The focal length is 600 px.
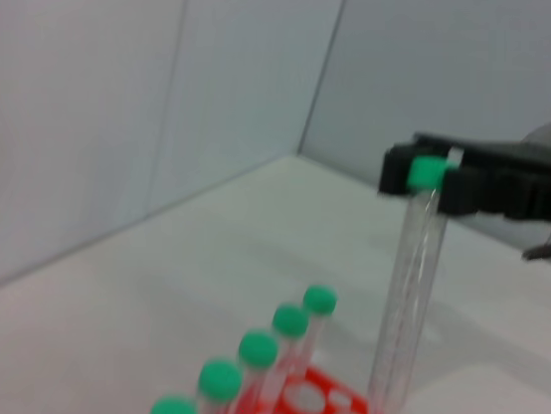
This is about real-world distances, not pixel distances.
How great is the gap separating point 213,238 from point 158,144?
0.12 meters

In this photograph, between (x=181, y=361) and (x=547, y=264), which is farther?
(x=547, y=264)

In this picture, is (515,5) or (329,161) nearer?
(515,5)

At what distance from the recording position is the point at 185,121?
605mm

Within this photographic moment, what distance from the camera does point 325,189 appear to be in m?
0.83

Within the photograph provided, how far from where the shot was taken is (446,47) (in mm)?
803

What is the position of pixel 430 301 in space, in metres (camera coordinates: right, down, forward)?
(0.163, 0.100, 0.641)

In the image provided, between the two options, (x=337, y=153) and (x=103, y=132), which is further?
(x=337, y=153)

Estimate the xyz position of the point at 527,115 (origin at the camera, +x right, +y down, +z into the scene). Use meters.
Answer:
(0.325, -0.117, 0.784)

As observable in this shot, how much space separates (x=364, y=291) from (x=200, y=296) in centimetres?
18.0

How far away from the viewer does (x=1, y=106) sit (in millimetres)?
397

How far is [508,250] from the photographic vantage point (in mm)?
823

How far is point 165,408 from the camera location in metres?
0.26

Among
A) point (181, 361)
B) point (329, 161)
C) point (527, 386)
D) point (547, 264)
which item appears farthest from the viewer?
point (329, 161)

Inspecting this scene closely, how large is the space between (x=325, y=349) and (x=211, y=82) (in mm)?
288

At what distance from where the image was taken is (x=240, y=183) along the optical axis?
76.8cm

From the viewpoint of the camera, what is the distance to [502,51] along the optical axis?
775 millimetres

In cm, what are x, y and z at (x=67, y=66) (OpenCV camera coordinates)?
(-14.6, -9.9, 43.1)

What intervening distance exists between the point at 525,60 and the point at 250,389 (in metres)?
0.62

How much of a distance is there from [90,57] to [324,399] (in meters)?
0.29

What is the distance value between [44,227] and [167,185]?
0.16m

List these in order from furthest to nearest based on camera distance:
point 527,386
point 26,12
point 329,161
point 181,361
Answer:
point 329,161 → point 527,386 → point 181,361 → point 26,12

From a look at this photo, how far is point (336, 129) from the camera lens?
902mm
